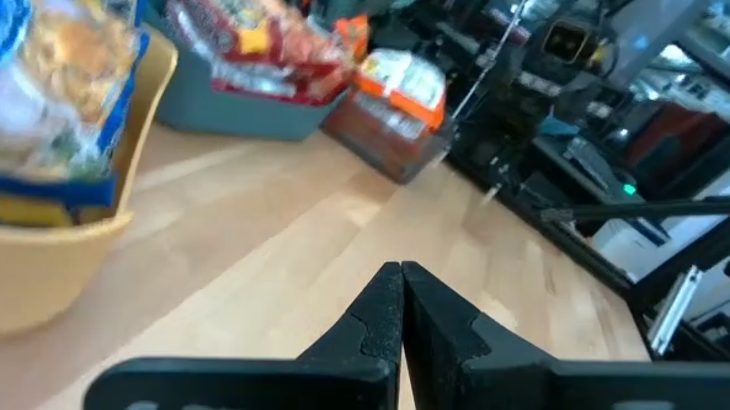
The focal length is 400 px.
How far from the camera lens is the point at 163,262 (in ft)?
0.781

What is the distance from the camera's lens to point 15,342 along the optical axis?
167mm

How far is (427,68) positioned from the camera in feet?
1.711

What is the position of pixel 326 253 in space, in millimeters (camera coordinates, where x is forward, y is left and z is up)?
(333, 32, -40)

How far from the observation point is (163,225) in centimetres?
25.9

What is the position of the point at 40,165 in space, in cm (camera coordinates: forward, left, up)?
(14.7, 12.2, 1.5)

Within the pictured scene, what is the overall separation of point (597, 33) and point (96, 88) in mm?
533

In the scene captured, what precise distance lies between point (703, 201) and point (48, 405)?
2.565ft

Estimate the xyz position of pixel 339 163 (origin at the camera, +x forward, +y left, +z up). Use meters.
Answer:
(0.468, 0.030, 0.049)

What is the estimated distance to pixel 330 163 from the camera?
1.496 feet

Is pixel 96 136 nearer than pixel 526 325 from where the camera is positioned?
Yes

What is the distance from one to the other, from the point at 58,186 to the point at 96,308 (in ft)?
0.248

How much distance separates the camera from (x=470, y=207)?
612 mm

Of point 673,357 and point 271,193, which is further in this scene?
point 673,357

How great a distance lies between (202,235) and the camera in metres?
0.271

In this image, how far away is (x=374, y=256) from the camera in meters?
0.367

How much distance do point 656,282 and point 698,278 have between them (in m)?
0.055

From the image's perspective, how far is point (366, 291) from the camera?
86mm

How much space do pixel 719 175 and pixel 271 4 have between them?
3.762m

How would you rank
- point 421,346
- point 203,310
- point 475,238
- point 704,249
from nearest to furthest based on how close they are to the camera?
point 421,346
point 203,310
point 475,238
point 704,249

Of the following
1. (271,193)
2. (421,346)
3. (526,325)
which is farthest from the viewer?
(526,325)

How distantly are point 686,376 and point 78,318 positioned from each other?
0.753 feet
